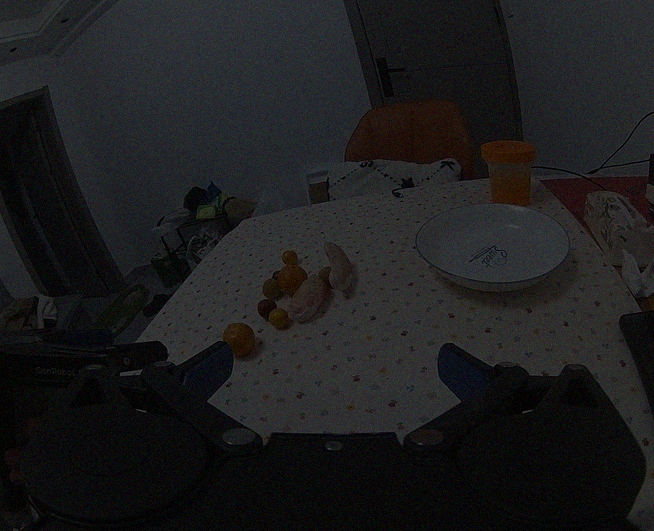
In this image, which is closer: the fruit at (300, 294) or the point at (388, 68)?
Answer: The fruit at (300, 294).
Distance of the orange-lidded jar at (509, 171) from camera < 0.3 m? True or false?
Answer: False.
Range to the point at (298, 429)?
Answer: 0.260 m.
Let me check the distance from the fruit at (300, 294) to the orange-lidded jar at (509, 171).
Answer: 0.401 m.
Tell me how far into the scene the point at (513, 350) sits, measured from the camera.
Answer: 0.263 m.
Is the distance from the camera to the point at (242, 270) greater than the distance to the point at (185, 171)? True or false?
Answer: False.
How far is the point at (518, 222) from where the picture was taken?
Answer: 0.412 m.
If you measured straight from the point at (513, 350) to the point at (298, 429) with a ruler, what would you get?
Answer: 0.215 m.
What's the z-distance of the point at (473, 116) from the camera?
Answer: 1.595 m.
